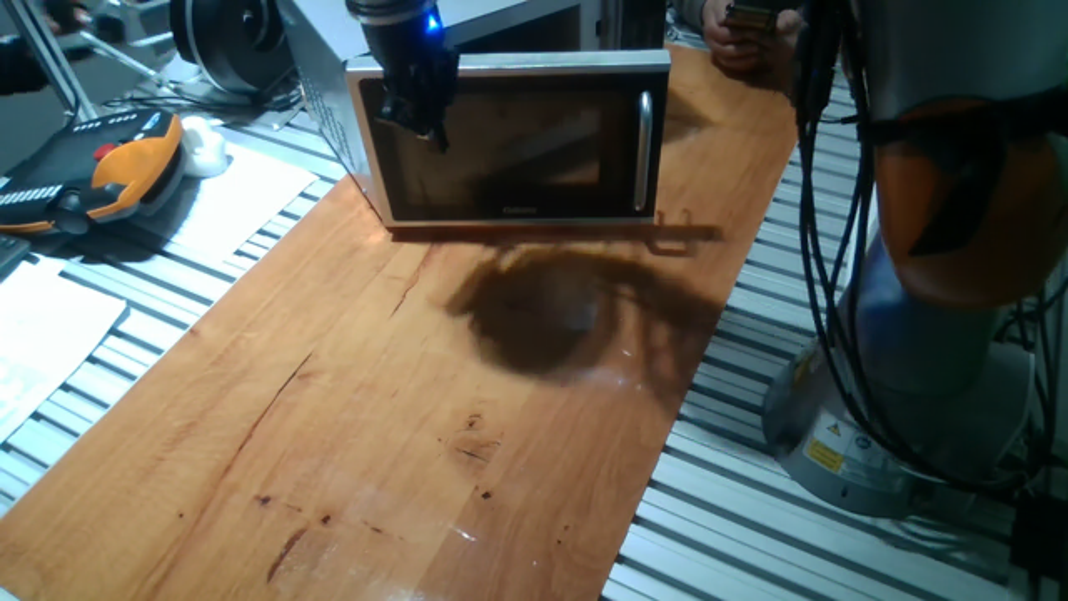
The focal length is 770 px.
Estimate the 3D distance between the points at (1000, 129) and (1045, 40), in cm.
5.2
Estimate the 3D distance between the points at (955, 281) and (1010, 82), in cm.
12.6
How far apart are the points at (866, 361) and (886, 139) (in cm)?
24.4
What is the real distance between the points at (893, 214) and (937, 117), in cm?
6.8
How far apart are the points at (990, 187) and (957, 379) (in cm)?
24.2
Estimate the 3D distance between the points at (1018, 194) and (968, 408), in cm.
27.0
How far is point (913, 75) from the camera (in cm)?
47.3
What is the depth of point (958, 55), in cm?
45.3
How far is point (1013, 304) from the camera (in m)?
0.496
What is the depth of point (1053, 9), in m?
0.434
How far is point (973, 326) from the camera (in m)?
0.516
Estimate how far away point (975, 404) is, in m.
0.668
